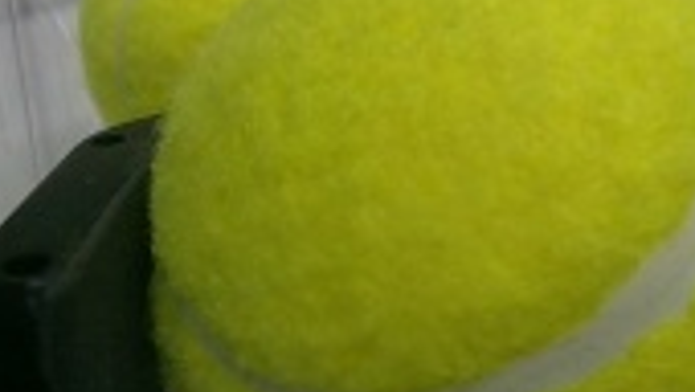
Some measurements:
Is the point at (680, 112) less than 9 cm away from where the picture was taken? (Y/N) Y
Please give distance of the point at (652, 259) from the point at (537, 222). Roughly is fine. 1 cm
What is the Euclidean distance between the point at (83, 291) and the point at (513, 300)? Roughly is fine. 4 cm
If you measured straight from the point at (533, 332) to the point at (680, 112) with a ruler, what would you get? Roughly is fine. 2 cm
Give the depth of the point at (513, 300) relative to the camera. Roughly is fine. 6 cm
